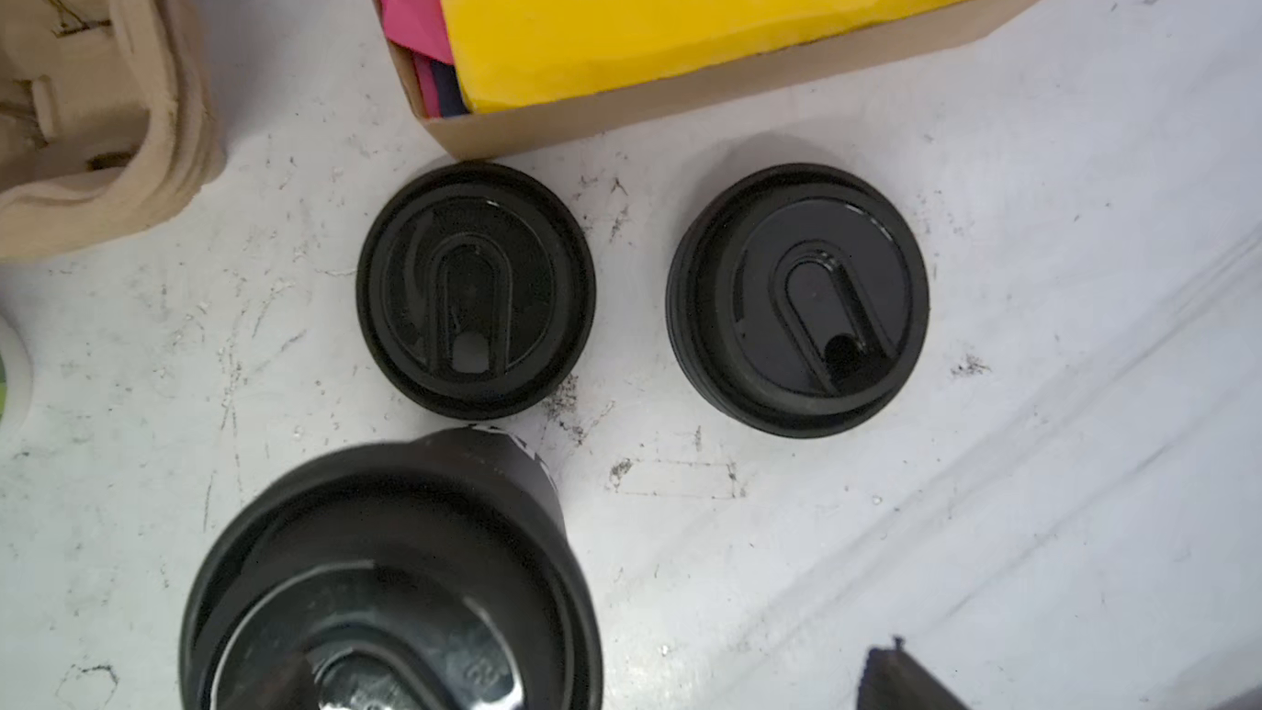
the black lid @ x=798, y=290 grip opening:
84 millimeters
